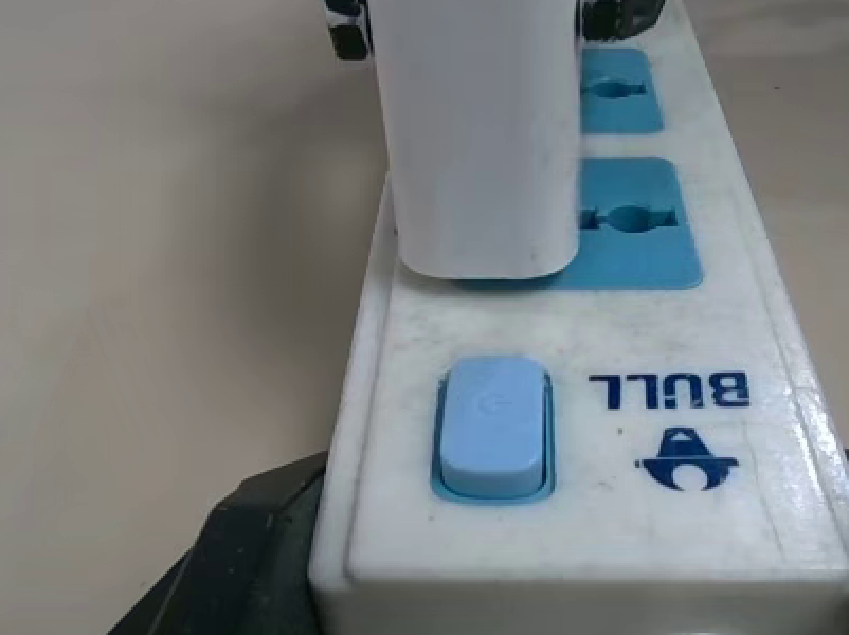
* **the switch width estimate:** 11 mm
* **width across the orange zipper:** Can't see any orange zipper
